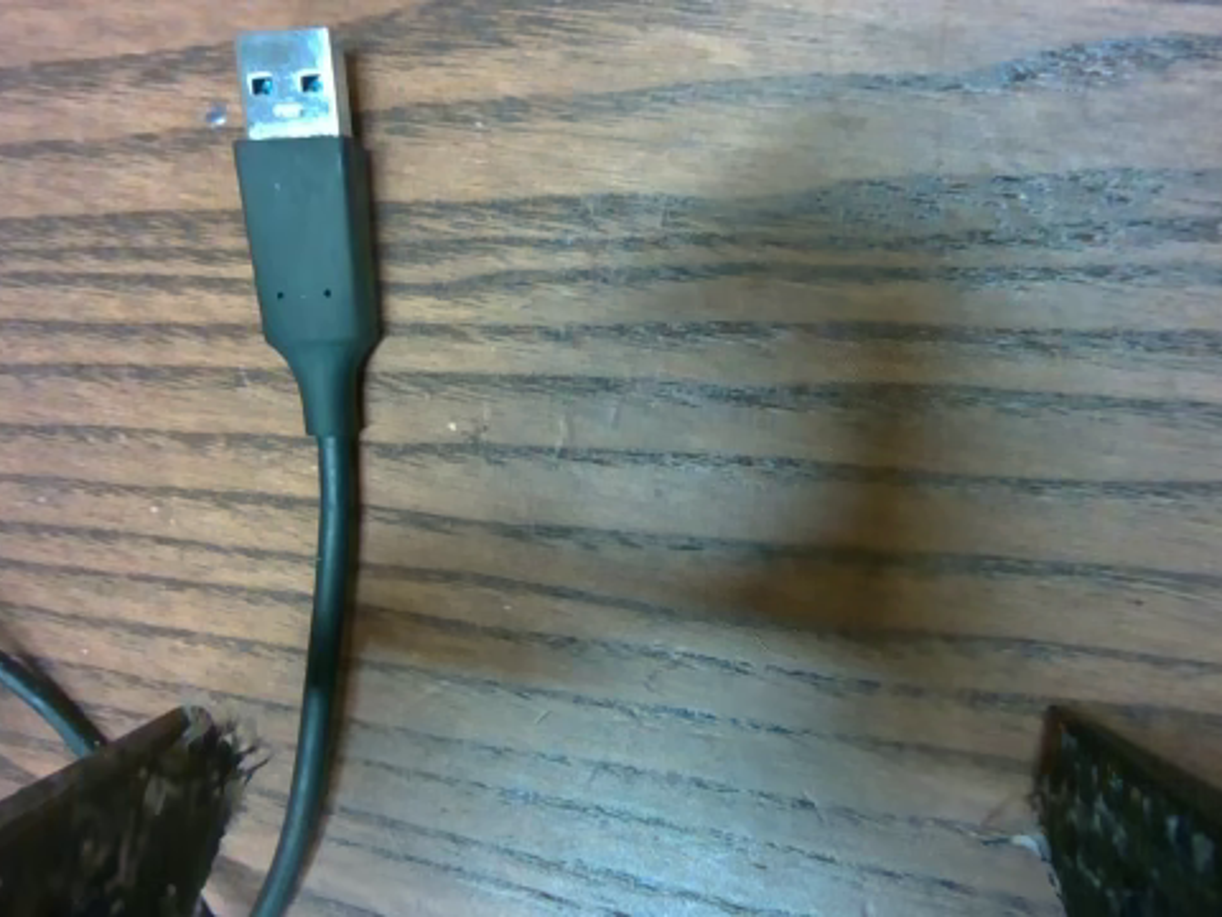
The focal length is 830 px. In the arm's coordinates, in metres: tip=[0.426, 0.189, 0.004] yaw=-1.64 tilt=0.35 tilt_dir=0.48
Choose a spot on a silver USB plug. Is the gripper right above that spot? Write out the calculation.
Silver USB plug: at (288, 62)
Spot straight below the gripper: (664, 712)
Error right in the image ≈ -0.046 m
Error up in the image ≈ 0.080 m
Image right, in the arm's axes = (cos(yaw), sin(yaw)) = (cos(-1.64), sin(-1.64)) = (-0.069, -0.998)
Image up, in the arm's axes = (-sin(yaw), cos(yaw)) = (0.998, -0.069)
Move = error right × image right + error up × image up = -0.046 × (-0.069, -0.998) + 0.080 × (0.998, -0.069) = (0.083, 0.040) m
New position = tip + move = (0.426, 0.189) + (0.083, 0.040) = (0.509, 0.229) m
Distance to move = √(0.083² + 0.040²) = 0.092 m
Lined up (within 0.02 m)? 0.092 ≥ 0.02, so no
